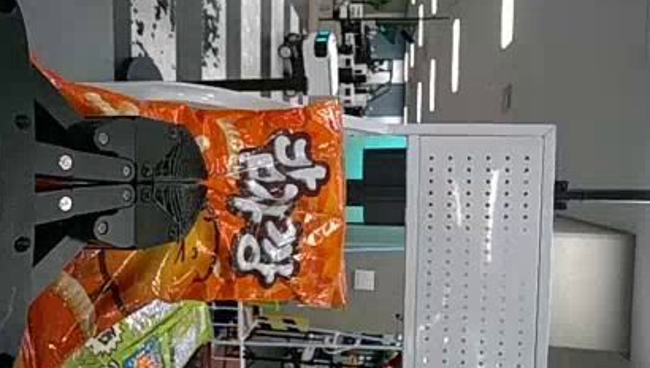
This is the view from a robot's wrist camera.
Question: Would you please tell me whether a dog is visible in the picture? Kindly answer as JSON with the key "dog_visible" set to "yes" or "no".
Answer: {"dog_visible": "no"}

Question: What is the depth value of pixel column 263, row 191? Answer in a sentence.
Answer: Pixel column 263, row 191 lies at roughly 25.2 centimeters from the camera.

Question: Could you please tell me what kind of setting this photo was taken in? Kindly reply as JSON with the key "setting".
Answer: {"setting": "indoor room"}

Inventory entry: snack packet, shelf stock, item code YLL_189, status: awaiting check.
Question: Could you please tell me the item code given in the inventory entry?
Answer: YLL_189

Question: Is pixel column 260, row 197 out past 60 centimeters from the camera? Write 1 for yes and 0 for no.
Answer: 0

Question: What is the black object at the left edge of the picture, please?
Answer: A robotic gripper

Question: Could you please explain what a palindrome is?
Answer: A palindrome is a word or phrase that reads the same forwards and backwards, such as "level".

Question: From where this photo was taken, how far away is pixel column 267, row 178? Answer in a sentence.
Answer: As far as I can tell, pixel column 267, row 178 is 25.2 centimeters from the camera.

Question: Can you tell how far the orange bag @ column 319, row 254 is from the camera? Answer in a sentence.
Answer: From the viewpoint of this photo, the orange bag @ column 319, row 254 is 26.3 centimeters away.

